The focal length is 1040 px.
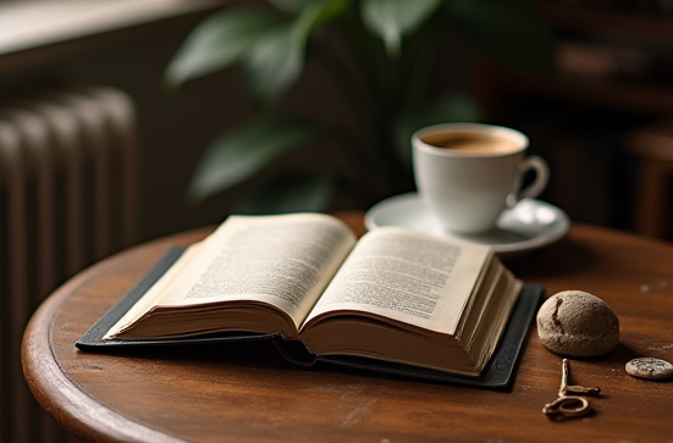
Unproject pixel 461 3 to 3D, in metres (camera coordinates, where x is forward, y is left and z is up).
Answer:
(1.69, -0.20, 0.35)

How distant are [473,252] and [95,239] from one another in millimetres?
839

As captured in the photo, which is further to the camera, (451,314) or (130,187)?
(130,187)

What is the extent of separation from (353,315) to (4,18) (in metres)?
1.09

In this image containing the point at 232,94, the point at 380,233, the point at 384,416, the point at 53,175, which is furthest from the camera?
the point at 232,94

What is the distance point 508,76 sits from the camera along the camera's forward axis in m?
2.33

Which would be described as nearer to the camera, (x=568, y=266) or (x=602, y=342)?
(x=602, y=342)

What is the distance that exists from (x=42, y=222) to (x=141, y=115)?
434 mm

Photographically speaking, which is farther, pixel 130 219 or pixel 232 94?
pixel 232 94

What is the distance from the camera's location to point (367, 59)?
1.74m

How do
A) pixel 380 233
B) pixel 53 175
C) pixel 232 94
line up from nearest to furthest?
pixel 380 233, pixel 53 175, pixel 232 94

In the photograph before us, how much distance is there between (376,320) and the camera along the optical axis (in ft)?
2.64

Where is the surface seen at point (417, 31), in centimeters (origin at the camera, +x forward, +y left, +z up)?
(171, -13, 31)

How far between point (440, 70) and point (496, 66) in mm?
275

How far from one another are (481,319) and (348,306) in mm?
127

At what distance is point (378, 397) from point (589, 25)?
159cm

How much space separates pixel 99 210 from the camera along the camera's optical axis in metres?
1.62

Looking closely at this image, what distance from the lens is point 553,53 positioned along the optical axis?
163 cm

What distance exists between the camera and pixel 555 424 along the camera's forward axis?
74 cm

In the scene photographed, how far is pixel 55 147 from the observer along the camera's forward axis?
153 centimetres

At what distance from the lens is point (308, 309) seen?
0.85 meters

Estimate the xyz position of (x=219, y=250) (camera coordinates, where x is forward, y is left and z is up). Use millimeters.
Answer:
(948, 107, -27)

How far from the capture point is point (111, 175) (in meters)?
1.66
